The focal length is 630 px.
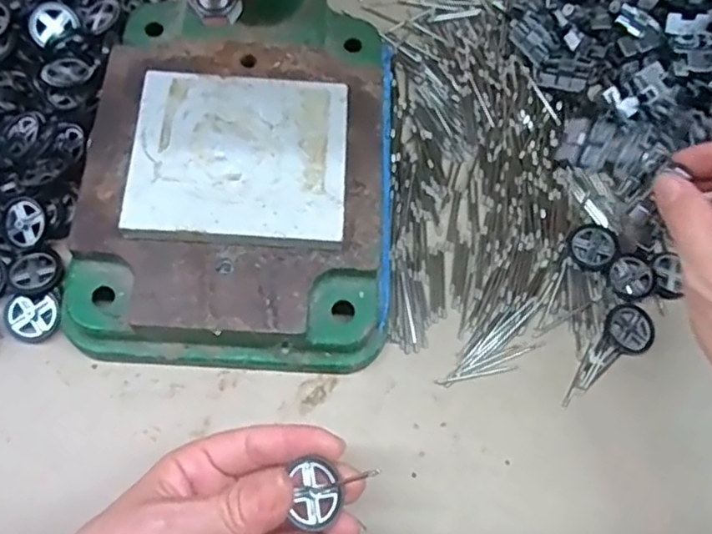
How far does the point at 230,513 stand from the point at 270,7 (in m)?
0.272

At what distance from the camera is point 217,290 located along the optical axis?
30.1 cm

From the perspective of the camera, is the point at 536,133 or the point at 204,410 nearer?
the point at 204,410

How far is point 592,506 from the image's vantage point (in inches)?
12.61

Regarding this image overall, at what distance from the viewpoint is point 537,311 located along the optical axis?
35.4 cm

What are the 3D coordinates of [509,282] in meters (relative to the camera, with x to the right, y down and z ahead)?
(0.086, 0.009, 0.359)

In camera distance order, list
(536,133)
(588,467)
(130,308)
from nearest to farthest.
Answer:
(130,308) → (588,467) → (536,133)

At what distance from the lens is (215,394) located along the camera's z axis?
1.056ft

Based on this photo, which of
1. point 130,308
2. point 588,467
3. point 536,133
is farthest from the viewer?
point 536,133

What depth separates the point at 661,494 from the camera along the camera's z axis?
32.4cm

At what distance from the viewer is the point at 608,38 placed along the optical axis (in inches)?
16.23

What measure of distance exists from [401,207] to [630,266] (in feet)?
0.439

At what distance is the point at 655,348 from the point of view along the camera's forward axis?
35.3 centimetres

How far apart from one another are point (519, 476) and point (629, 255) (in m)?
0.141

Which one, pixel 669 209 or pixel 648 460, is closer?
pixel 669 209

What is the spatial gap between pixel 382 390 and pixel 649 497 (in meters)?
0.143

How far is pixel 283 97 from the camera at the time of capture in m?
0.334

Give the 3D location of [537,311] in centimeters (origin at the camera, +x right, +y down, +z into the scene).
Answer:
(10.0, 2.5, 35.4)

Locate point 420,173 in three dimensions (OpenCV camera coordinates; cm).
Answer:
(3.8, -5.6, 38.1)

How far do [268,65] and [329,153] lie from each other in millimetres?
74

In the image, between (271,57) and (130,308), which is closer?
(130,308)

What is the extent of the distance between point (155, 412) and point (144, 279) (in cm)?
6.9

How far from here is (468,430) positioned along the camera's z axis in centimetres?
32.7
